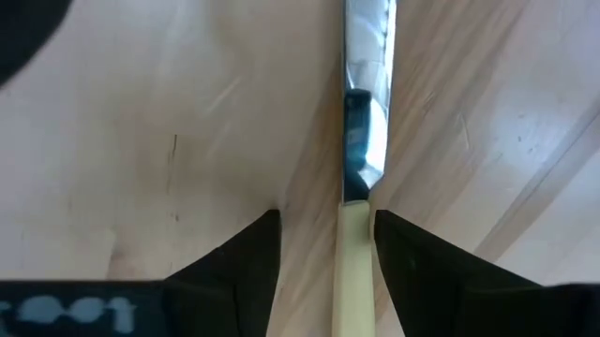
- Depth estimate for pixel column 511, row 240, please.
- roughly 0.124 m
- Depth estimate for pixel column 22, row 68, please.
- roughly 0.076 m
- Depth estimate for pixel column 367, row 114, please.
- roughly 0.090 m
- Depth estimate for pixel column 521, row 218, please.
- roughly 0.120 m
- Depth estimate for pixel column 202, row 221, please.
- roughly 0.100 m
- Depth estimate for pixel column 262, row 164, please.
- roughly 0.095 m
